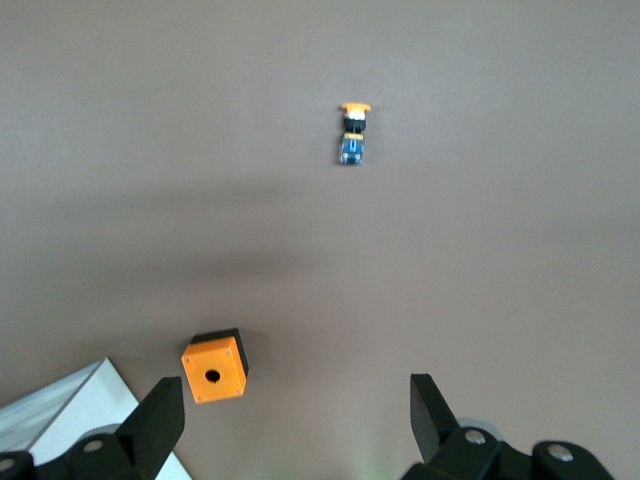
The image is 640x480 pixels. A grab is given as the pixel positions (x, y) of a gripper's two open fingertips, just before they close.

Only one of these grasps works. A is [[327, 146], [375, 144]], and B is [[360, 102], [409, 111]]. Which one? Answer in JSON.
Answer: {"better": "A", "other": "finger_hits_object"}

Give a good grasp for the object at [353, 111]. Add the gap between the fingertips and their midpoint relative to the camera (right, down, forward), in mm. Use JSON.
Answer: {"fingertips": [[334, 133], [370, 136]], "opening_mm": 49, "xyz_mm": [41, -145, 525]}

